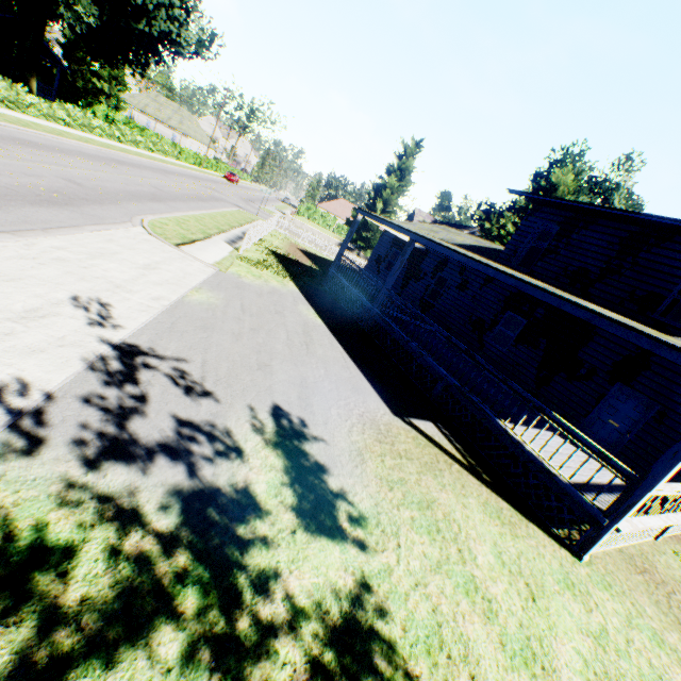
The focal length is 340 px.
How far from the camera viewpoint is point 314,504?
4.83m

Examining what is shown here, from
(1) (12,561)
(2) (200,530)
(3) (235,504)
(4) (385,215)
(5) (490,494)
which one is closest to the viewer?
(1) (12,561)

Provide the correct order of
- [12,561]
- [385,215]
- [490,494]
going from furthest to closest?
[385,215] > [490,494] > [12,561]

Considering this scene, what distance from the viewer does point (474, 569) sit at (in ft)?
17.0

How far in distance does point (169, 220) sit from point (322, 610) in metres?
15.6

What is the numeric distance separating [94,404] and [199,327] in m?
3.49

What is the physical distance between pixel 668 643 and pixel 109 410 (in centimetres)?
983

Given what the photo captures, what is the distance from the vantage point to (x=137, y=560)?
127 inches

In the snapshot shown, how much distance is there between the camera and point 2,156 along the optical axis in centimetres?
1188

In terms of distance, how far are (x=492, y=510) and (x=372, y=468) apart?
2.79 m

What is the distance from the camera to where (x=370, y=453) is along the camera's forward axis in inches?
261

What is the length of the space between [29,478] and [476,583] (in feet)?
18.9

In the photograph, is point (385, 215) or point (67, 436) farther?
point (385, 215)

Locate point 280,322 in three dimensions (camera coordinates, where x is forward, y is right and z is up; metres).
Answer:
(10.55, -1.86, 0.54)

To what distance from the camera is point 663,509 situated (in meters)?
8.03

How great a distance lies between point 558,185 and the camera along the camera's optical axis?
2947 cm

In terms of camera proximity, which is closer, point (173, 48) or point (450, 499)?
point (450, 499)

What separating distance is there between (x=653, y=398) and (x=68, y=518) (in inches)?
548

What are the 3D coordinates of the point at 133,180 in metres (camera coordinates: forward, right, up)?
(19.45, -11.82, 9.15)

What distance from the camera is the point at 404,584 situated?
172 inches

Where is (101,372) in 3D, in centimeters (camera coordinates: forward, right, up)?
(512, -359, -49)

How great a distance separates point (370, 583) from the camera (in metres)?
4.16
